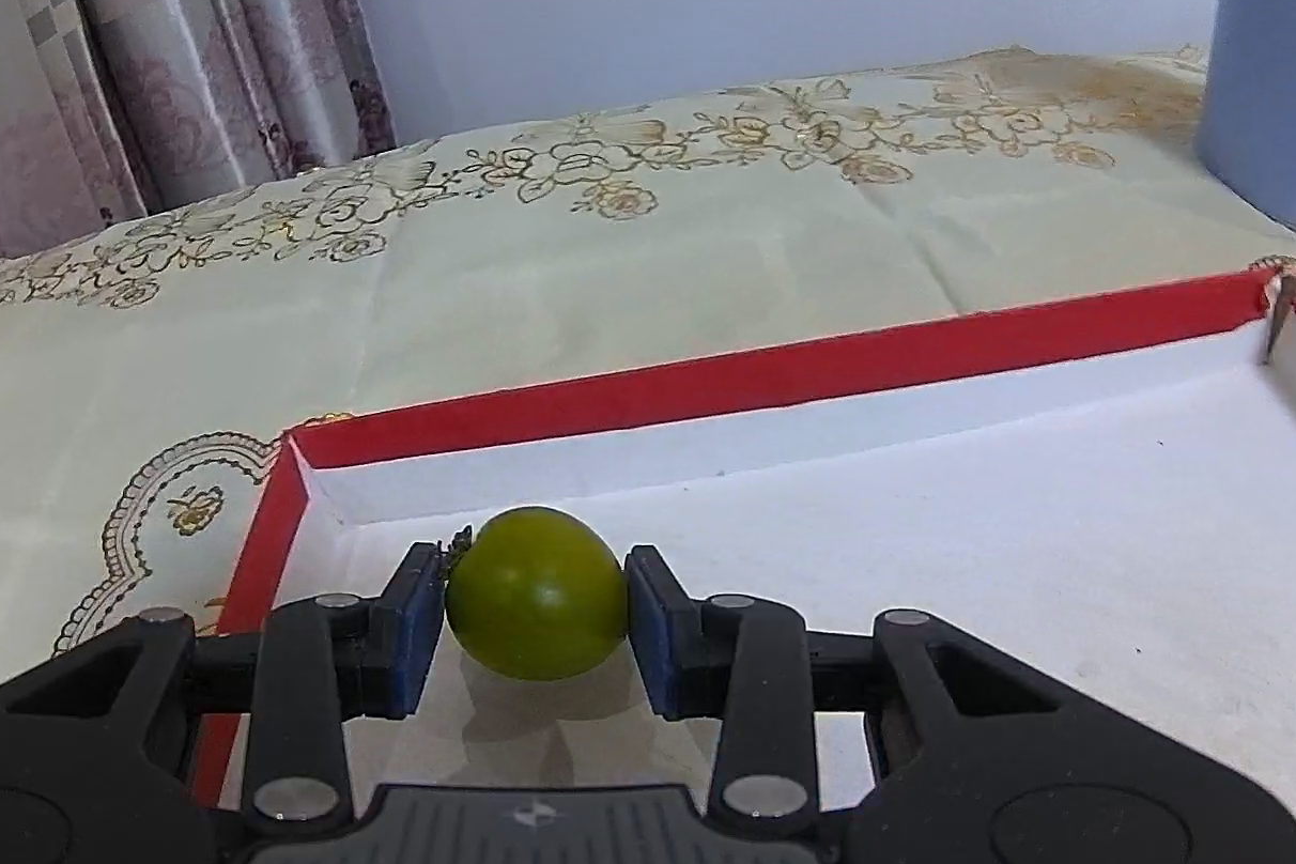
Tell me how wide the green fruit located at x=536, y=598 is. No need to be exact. ~3 centimetres
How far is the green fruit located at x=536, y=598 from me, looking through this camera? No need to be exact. ~13 centimetres
